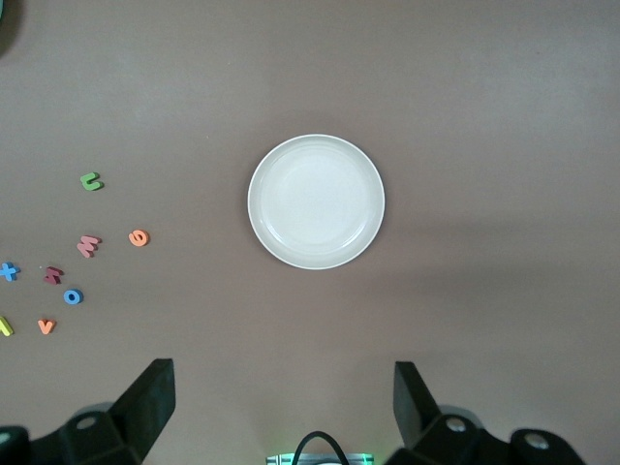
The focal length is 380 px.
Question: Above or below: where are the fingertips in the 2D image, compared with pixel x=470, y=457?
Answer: above

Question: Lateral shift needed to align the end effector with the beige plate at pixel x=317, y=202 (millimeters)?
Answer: 22 millimetres right

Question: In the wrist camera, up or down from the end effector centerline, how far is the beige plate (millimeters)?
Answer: 59 millimetres up

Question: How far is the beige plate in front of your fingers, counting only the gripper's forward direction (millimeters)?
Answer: 409 millimetres

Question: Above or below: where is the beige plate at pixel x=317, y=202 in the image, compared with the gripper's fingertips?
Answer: above

